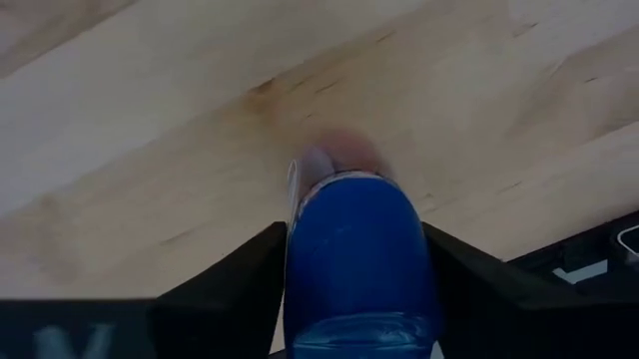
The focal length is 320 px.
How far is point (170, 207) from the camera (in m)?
0.163
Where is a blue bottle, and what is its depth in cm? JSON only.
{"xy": [357, 262], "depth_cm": 7.7}
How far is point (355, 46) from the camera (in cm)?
13.4
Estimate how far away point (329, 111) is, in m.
0.146
